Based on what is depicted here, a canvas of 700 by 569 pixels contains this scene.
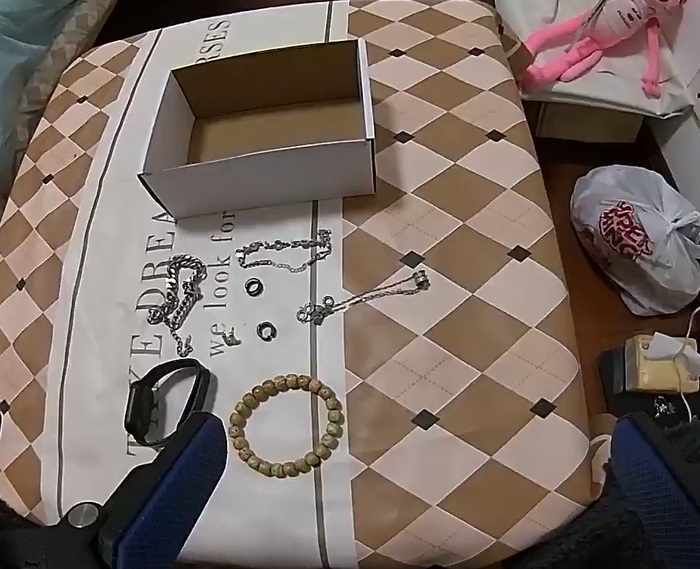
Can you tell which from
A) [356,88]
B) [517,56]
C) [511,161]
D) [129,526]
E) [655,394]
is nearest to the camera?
[129,526]

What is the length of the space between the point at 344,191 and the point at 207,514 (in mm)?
268

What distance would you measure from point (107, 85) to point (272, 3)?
0.949 meters

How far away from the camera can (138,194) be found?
0.398m

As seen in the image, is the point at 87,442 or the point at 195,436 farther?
the point at 87,442

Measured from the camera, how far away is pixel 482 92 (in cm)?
40.6

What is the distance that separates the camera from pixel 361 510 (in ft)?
0.928

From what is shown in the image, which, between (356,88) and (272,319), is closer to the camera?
(272,319)

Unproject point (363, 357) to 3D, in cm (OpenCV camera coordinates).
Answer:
(0.9, 5.1, 32.3)

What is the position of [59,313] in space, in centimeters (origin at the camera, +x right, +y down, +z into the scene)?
(-26.8, 2.6, 35.9)

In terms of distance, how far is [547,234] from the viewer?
34.3 cm

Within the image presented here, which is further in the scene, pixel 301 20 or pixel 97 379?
pixel 301 20

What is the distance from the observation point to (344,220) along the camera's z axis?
365 millimetres

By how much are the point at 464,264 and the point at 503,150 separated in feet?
0.394

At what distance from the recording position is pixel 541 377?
11.88 inches

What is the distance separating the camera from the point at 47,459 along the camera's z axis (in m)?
0.311

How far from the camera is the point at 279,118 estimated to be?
1.349ft

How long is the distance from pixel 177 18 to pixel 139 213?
1197mm

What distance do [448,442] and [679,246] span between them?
0.604 metres

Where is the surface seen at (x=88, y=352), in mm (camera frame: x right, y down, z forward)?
(-225, 56, 343)

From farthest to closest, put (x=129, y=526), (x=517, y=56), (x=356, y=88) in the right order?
1. (x=517, y=56)
2. (x=356, y=88)
3. (x=129, y=526)

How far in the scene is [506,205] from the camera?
0.356 meters

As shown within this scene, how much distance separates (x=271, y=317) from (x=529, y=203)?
22.6 cm
